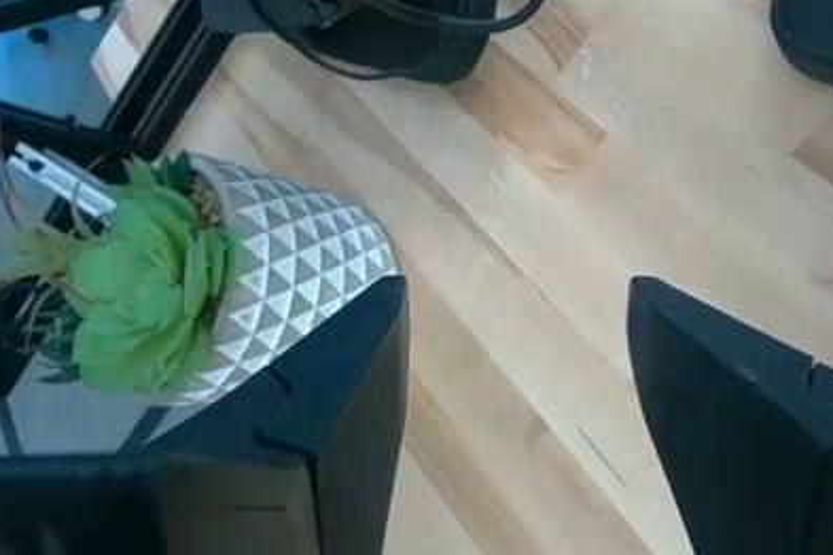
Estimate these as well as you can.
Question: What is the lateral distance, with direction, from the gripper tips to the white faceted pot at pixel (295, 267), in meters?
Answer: 0.098 metres to the left.

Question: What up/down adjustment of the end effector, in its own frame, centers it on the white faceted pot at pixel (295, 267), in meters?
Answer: 0.104 metres down.

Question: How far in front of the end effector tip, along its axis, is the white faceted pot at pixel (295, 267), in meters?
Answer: About 0.219 metres.

